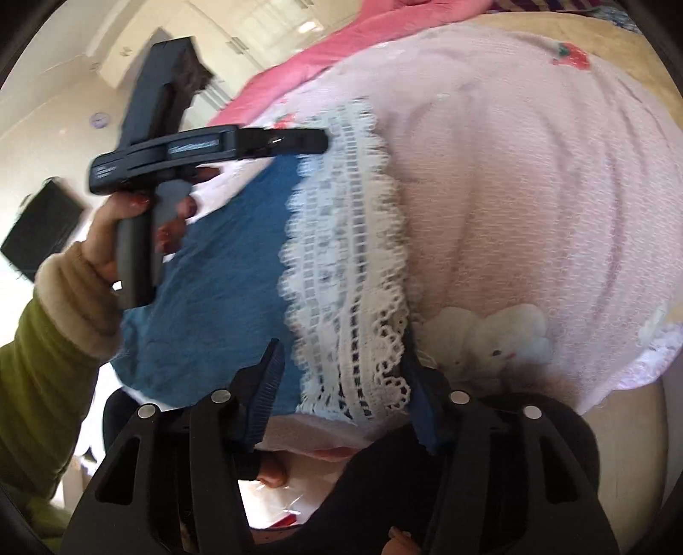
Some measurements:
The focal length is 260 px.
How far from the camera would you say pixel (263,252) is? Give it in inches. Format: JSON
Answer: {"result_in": 7.0}
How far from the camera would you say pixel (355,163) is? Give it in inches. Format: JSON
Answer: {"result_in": 5.7}
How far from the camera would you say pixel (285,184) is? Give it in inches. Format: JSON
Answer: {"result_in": 7.7}
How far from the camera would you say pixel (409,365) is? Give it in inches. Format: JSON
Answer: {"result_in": 3.7}
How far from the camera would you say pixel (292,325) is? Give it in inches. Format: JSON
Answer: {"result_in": 5.4}
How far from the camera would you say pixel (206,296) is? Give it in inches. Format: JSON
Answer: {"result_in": 7.9}
